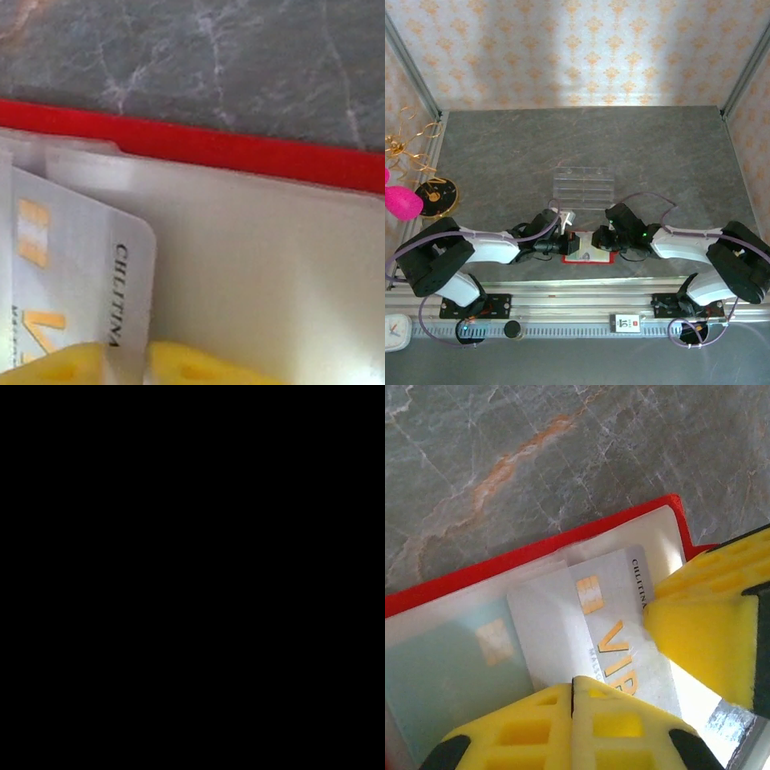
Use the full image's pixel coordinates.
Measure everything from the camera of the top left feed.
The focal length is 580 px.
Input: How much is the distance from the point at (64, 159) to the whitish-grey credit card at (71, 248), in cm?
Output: Roughly 1.6 cm in a straight line.
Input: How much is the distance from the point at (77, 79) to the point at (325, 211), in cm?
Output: Roughly 5.2 cm in a straight line.
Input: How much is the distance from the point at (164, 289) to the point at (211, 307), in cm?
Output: Roughly 0.9 cm in a straight line.
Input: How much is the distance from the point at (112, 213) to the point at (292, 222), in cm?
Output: Roughly 2.8 cm in a straight line.
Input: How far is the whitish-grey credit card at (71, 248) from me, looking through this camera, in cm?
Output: Depth: 10.0 cm.
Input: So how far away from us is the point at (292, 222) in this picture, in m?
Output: Roughly 0.084 m.
